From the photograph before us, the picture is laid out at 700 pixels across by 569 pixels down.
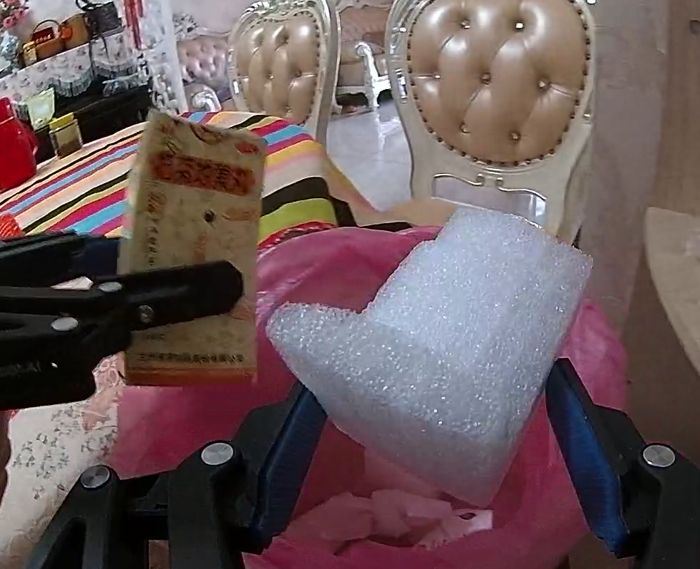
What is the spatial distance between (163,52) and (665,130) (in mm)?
2857

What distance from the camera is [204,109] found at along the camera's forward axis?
8.604 ft

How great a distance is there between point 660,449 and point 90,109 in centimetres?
309.3

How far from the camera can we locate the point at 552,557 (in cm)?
11.2

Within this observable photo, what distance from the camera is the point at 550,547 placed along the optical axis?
11.3 centimetres

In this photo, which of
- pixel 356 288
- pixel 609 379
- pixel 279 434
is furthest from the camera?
pixel 356 288

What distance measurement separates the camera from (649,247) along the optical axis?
23.4cm

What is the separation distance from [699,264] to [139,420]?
0.321 metres

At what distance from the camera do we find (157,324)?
0.431 ft

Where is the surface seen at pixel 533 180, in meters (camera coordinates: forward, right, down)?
(0.845, 0.379, -0.218)

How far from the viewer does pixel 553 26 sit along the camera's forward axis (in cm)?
66.4

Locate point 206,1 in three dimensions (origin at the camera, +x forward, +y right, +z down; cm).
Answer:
(308.5, -136.5, -235.5)

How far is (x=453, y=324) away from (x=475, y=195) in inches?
36.75

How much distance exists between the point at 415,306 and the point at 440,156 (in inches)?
37.09

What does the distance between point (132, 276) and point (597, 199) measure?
1.076 ft

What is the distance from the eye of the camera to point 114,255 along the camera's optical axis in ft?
0.595

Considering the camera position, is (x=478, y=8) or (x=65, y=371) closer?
(x=65, y=371)

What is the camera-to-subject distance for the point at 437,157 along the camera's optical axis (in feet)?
3.243

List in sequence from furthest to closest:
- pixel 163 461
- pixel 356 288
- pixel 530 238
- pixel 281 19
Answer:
pixel 281 19 > pixel 356 288 > pixel 163 461 > pixel 530 238

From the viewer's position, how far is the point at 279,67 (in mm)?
1303

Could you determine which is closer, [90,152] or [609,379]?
[609,379]

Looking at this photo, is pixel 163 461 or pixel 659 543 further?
pixel 163 461

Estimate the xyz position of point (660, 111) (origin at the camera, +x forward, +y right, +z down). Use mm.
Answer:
(229, 208, -120)
